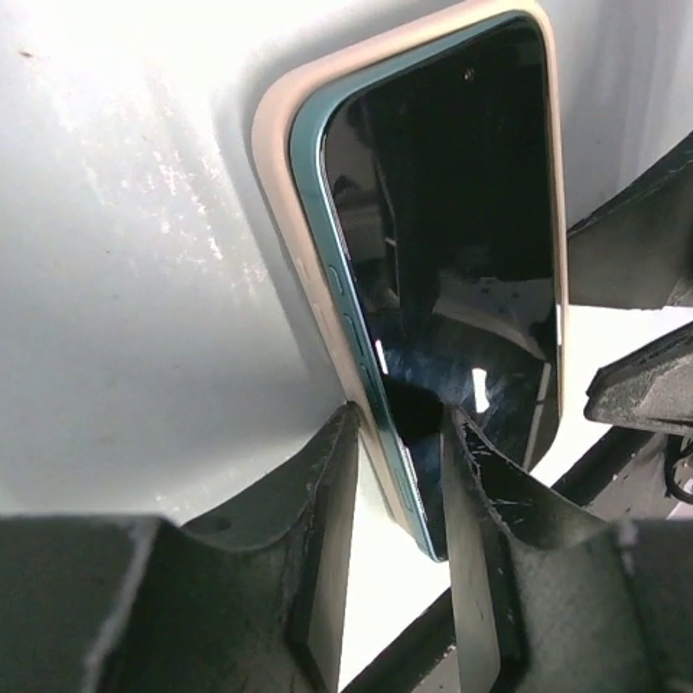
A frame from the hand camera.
Query: Does the beige phone case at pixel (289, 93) lie on the left-hand or right-hand side of the gripper?
Result: To line up with the beige phone case, the gripper must shift left.
Query: Project the fingertip-to-beige phone case vector onto the approach axis: how long is it?
Result: Depth-wise, along the approach, the beige phone case lies in front of the fingers by 1.9 cm.
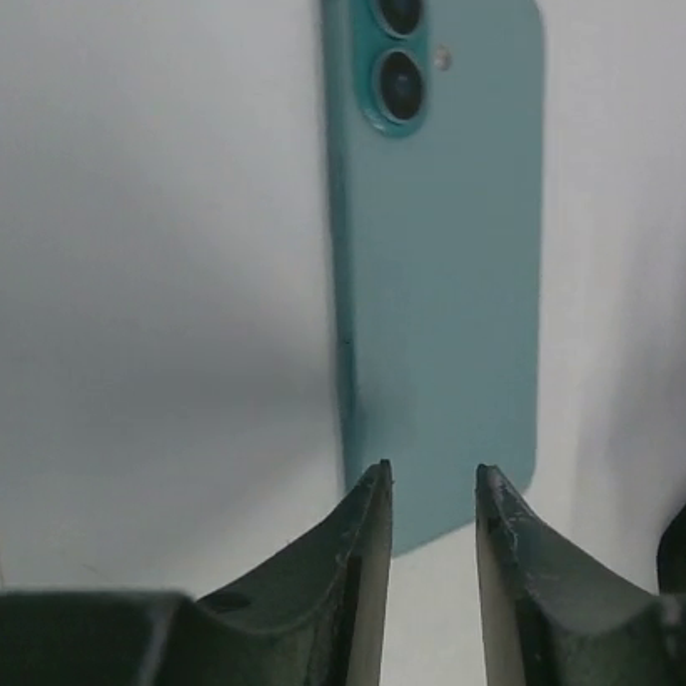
Query: Project the fingertip-to-teal phone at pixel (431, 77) vector onto the approach axis: how long is it?
Result: Depth-wise, along the approach, the teal phone lies in front of the fingers by 7.7 cm.
